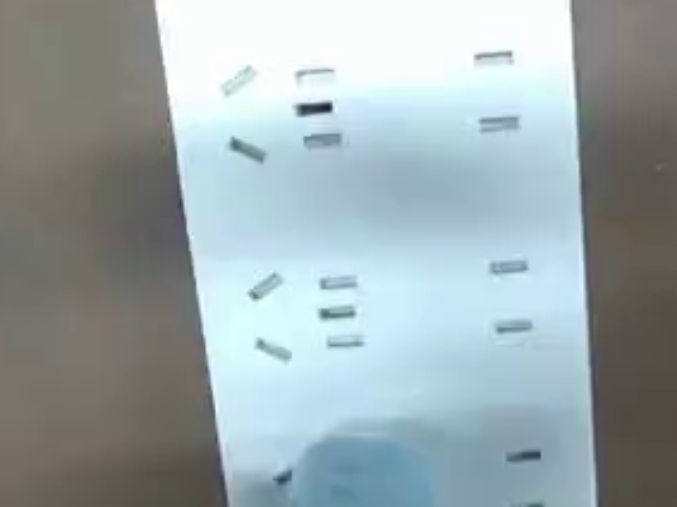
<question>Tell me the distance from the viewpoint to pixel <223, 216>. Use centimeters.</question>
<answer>I'd estimate 19 centimeters.</answer>
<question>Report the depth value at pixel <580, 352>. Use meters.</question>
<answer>The depth is 0.19 meters.</answer>
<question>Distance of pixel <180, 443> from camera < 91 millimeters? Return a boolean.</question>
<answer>false</answer>
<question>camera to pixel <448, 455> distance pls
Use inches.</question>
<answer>I'd say 8 inches.</answer>
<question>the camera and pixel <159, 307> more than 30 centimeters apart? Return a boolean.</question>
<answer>false</answer>
